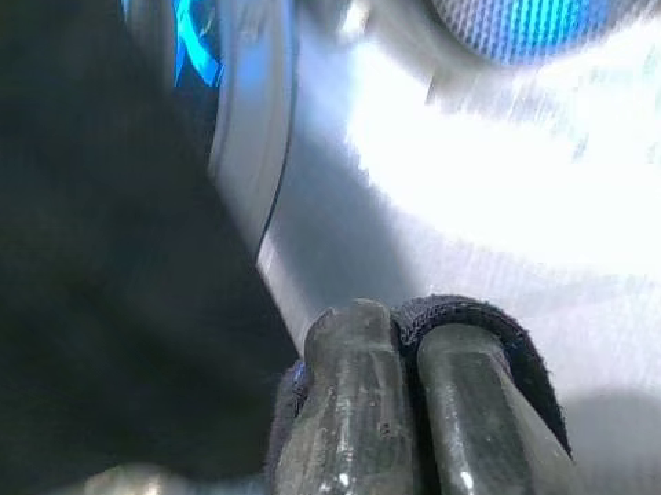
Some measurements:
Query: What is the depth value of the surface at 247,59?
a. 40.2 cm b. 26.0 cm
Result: b.
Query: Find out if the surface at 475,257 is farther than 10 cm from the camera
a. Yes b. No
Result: a.
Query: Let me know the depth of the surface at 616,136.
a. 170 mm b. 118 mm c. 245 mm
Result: c.
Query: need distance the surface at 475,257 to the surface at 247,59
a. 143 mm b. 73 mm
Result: a.
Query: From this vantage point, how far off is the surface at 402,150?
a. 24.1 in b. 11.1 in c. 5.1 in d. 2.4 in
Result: b.
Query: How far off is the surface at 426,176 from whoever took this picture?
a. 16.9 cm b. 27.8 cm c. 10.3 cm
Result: b.
